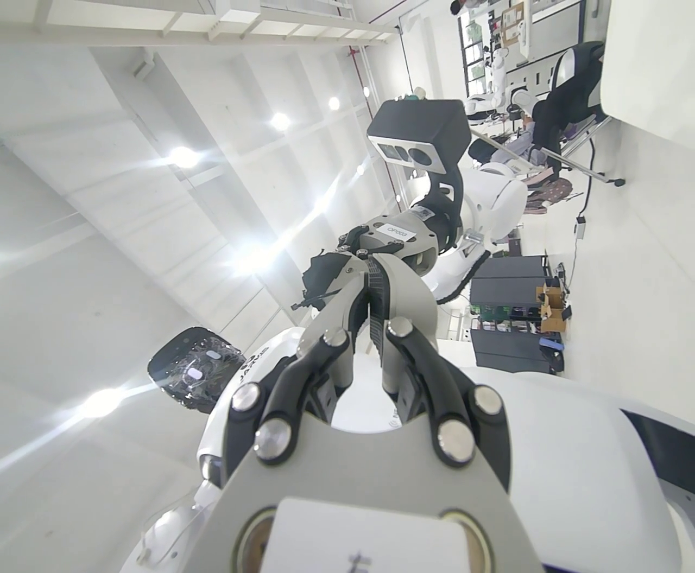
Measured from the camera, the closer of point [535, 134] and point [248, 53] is point [535, 134].
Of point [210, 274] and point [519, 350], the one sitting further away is point [519, 350].
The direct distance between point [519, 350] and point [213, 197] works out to 5.72 meters.
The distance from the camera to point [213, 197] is 3.78 meters.
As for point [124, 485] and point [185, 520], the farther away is point [124, 485].
